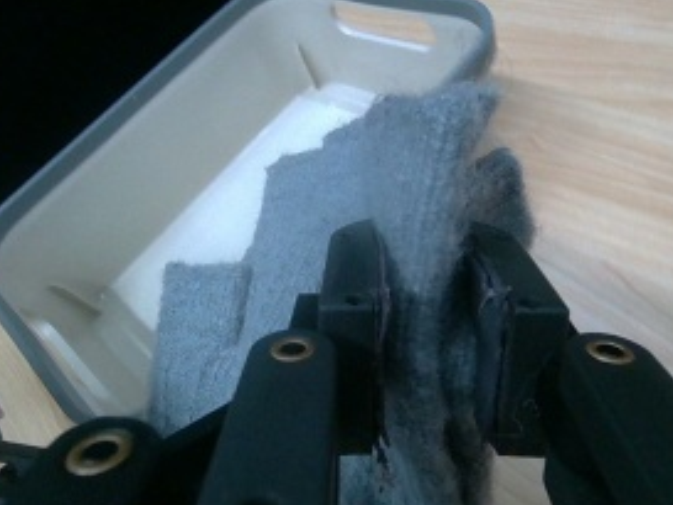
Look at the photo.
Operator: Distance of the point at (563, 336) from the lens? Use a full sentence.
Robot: In this image, the depth of the point at (563, 336) is roughly 7.3 centimeters.
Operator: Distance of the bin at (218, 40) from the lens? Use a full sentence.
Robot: In this image, the depth of the bin at (218, 40) is roughly 36.0 centimeters.
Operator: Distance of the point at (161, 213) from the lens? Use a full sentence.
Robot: In this image, the depth of the point at (161, 213) is roughly 37.8 centimeters.
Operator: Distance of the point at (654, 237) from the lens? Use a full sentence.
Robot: In this image, the depth of the point at (654, 237) is roughly 25.8 centimeters.
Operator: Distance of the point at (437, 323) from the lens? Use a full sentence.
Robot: In this image, the depth of the point at (437, 323) is roughly 9.0 centimeters.
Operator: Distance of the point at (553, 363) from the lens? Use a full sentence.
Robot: In this image, the depth of the point at (553, 363) is roughly 7.3 centimeters.
